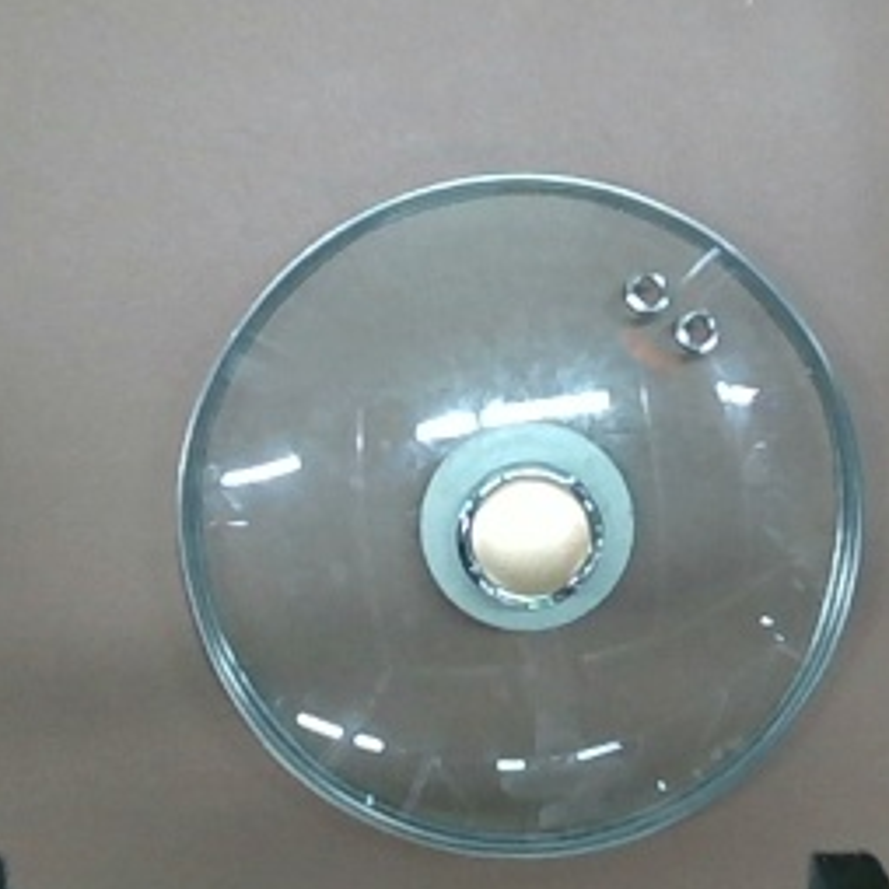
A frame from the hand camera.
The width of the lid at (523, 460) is 23.7 cm.
